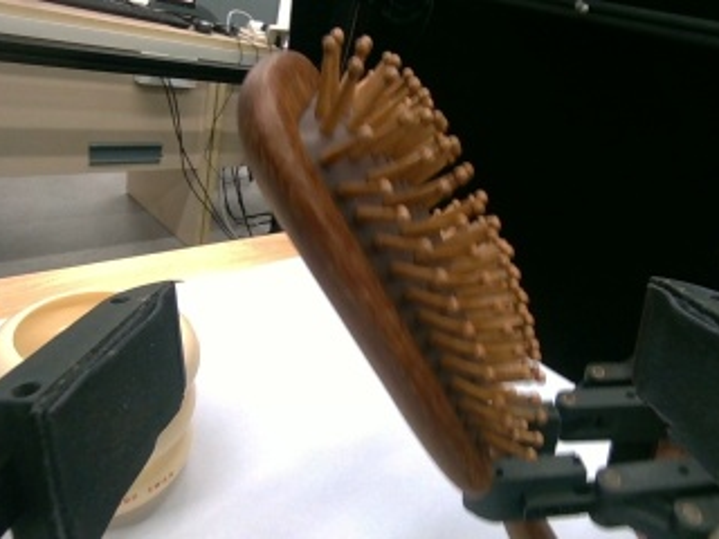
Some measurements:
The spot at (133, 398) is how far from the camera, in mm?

about 74 mm

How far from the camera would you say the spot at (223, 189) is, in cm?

about 175.3 cm

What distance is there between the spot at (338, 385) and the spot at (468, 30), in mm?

about 1186 mm

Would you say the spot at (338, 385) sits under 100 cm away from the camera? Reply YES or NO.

YES

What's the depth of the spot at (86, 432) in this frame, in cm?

about 6.3 cm

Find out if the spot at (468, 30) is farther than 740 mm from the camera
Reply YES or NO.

YES

